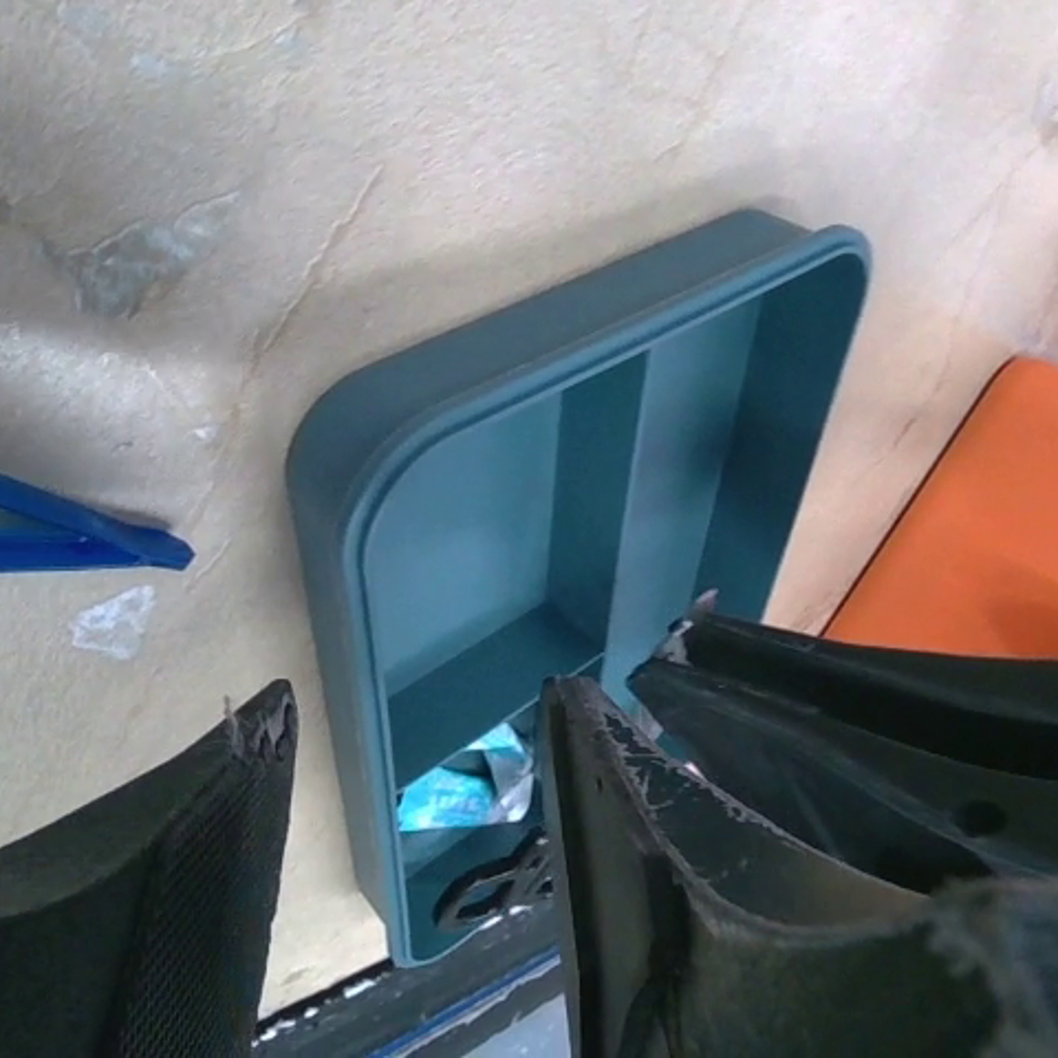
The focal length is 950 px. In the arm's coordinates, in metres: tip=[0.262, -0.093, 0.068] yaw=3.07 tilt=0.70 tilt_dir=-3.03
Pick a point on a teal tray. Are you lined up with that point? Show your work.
Teal tray: at (552, 468)
Spot straight below the gripper: (247, 510)
Offset right in the image ≈ 0.081 m
Offset up in the image ≈ -0.028 m (as if seen from straight overhead; perspective puts the point's pixel above the landing spot)
Image right, in the arm's axes = (cos(yaw), sin(yaw)) = (cos(3.07), sin(3.07)) = (-0.997, 0.072)
Image up, in the arm's axes = (-sin(yaw), cos(yaw)) = (-0.072, -0.997)
Move = offset right × image right + offset up × image up = 0.081 × (-0.997, 0.072) + (-0.028) × (-0.072, -0.997) = (-0.079, 0.034) m
Goal = tip + move = (0.262, -0.093) + (-0.079, 0.034) = (0.183, -0.059) m
Distance to move = √((-0.079)² + 0.034²) = 0.086 m
Lined up (within 0.02 m)? 0.086 ≥ 0.02, so no
